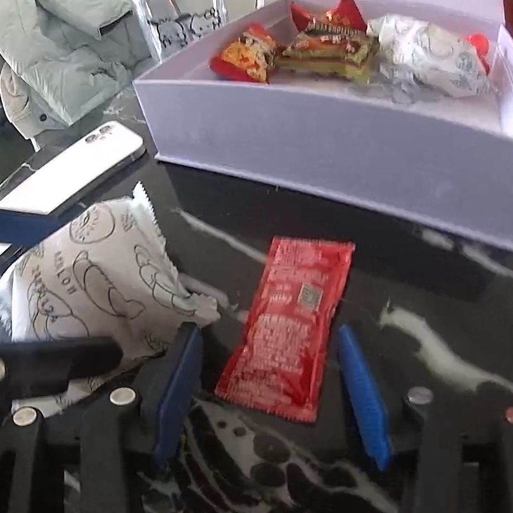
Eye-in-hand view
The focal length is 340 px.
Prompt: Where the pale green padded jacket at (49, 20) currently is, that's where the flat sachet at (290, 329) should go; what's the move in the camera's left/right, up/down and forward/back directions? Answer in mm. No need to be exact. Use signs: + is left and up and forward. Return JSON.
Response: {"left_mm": 519, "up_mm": 544, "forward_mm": 422}

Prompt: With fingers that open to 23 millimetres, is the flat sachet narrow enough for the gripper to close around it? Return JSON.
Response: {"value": false}

